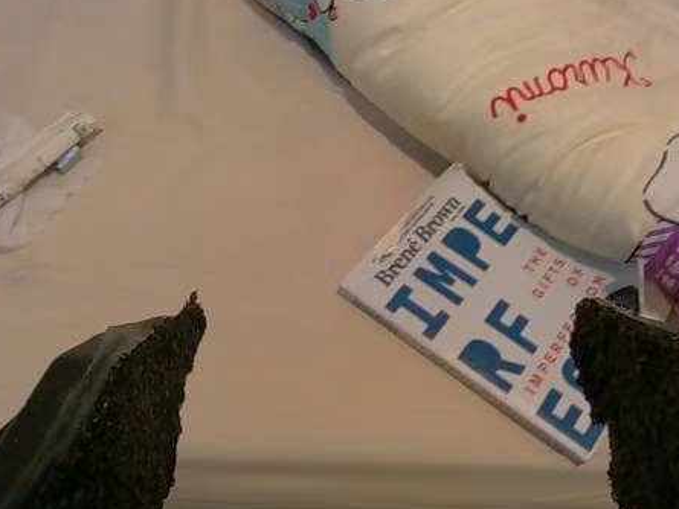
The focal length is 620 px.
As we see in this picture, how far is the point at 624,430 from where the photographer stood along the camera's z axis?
0.299 feet

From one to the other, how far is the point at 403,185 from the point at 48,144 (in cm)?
28.9

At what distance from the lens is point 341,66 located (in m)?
0.578

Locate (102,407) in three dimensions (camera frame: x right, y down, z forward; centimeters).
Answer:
(-2.7, 1.7, 6.9)

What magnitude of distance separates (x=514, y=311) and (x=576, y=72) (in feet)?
0.656

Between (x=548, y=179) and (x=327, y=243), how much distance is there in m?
0.171

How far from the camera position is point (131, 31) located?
0.607 metres

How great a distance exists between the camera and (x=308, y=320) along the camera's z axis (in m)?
0.438

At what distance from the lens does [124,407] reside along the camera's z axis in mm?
74

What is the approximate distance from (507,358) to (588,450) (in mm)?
77

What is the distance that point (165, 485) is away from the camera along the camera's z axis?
0.090 m

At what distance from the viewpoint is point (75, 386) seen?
71 millimetres

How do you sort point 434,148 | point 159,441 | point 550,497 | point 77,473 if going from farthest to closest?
1. point 434,148
2. point 550,497
3. point 159,441
4. point 77,473

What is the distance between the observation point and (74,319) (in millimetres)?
410

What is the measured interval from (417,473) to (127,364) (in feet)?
1.191

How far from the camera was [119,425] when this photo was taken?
0.073 metres

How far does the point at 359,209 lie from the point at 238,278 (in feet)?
0.390

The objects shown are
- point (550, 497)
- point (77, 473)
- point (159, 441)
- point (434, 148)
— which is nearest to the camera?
point (77, 473)

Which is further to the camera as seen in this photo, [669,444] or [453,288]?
[453,288]

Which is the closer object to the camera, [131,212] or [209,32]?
[131,212]

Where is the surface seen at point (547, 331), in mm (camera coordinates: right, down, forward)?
(148, 55, 444)

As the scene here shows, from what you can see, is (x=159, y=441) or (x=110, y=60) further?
(x=110, y=60)

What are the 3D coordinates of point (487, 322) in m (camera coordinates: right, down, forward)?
(0.106, 0.049, 0.445)
